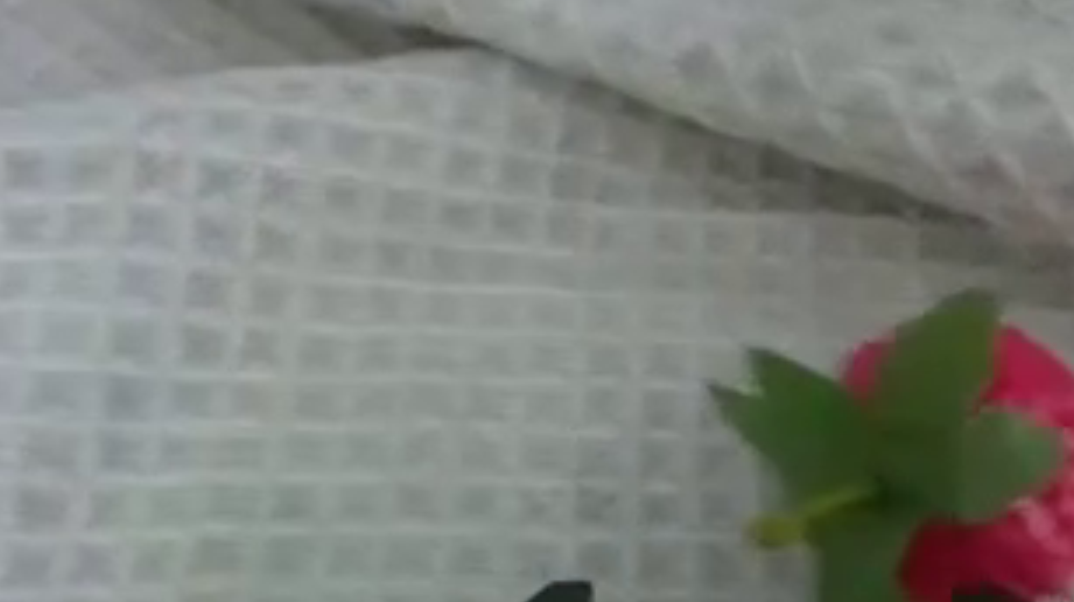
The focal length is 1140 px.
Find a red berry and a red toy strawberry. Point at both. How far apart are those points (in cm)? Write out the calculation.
Red berry: at (1023, 551), depth: about 11.0 cm
Red toy strawberry: at (935, 456), depth: about 11.0 cm
Difference across the image: about 1.3 cm
Depth difference = 11.0 - 11.0 = 0.0 cm
Total distance = sqrt(difference across the image^2 + depth difference^2) = sqrt(1.3^2 + 0.0^2) = 1.3 cm
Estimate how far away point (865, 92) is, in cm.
12.7
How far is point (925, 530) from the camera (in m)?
0.112
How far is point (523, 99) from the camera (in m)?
0.146
